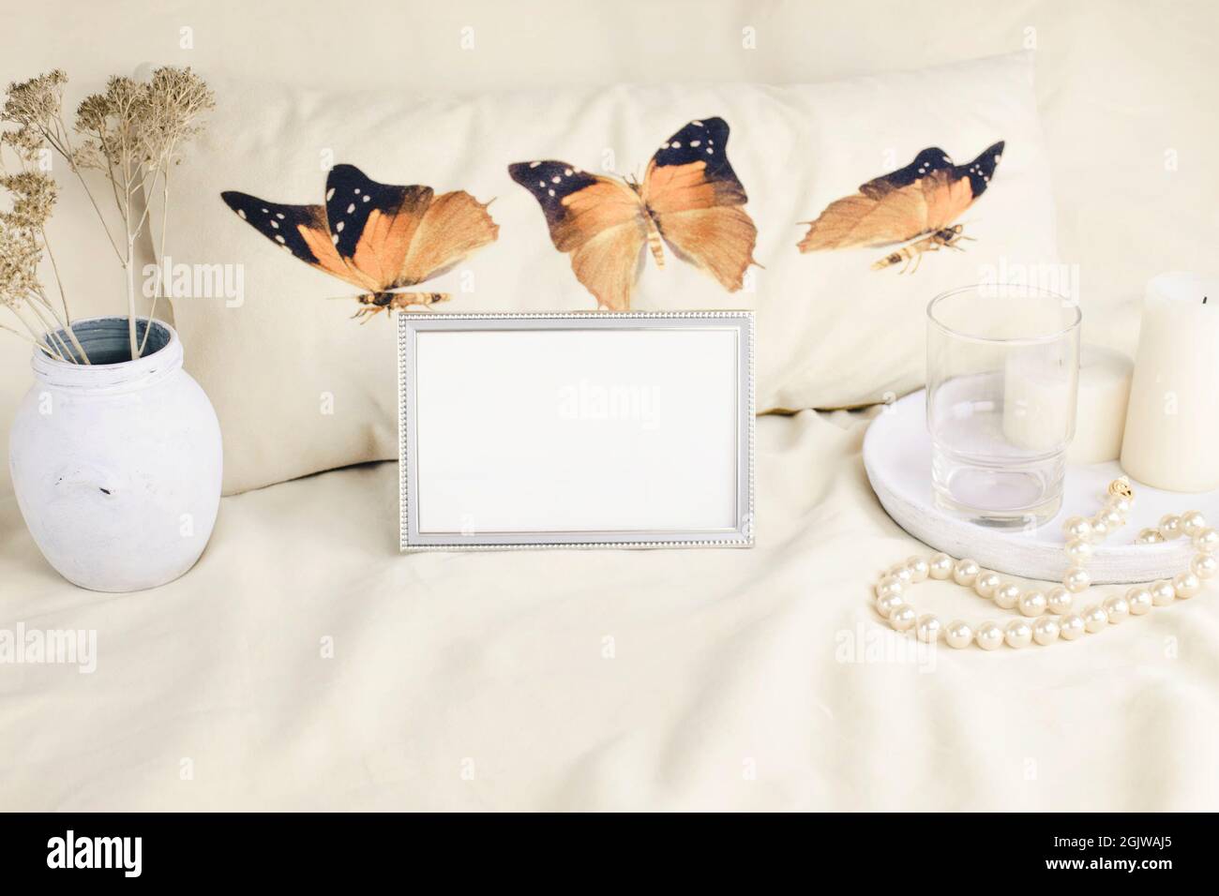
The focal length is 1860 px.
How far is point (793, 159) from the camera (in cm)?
92.6
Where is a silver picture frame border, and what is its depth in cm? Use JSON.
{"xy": [578, 323], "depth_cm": 85.5}
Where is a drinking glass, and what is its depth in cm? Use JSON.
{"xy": [1000, 402], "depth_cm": 86.1}
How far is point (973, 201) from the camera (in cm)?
93.9
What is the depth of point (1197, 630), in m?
0.79
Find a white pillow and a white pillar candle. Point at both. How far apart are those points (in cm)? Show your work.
White pillow: at (513, 261), depth ≈ 90.2 cm
White pillar candle: at (1100, 405), depth ≈ 89.6 cm
Offset across the image ≈ 29.2 cm
Depth offset = 90.2 - 89.6 = 0.6 cm
Total distance = √(offset across the image² + depth offset²) = √(29.2² + 0.6²) = 29.2 cm
